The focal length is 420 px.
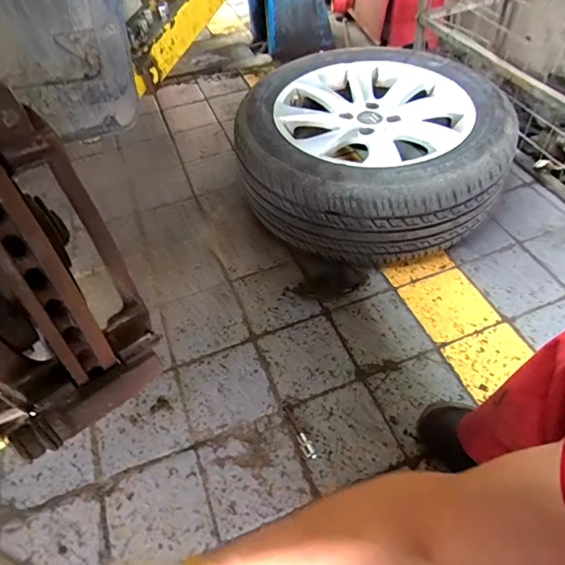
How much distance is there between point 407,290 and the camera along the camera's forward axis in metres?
0.868

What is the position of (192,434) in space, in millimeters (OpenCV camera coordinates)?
(-151, 256, 713)

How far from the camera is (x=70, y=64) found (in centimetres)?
55.1

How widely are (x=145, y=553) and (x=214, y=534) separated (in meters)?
0.099

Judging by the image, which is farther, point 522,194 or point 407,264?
point 522,194

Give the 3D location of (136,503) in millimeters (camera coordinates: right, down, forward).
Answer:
(-224, 340, 653)

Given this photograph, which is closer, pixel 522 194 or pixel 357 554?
pixel 357 554

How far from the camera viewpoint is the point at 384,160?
853 mm

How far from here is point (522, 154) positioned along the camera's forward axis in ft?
3.550

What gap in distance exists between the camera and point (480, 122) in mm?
850

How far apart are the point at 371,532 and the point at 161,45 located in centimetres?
88.9

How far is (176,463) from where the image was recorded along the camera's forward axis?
68.5 centimetres

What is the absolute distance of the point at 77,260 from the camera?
0.966m

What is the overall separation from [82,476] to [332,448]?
1.317ft

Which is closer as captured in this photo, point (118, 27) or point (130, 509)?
point (118, 27)

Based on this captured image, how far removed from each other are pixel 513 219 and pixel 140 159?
0.991 metres

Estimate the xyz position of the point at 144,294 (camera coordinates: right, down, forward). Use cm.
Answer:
(-29.3, 2.5, 90.1)

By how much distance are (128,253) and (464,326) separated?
0.747 meters

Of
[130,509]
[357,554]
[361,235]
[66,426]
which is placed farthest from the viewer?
[361,235]

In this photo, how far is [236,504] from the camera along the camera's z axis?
0.643 metres

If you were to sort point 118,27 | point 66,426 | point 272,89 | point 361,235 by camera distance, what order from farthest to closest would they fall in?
point 272,89, point 361,235, point 118,27, point 66,426

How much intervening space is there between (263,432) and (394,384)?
243 millimetres

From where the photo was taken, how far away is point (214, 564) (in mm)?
404
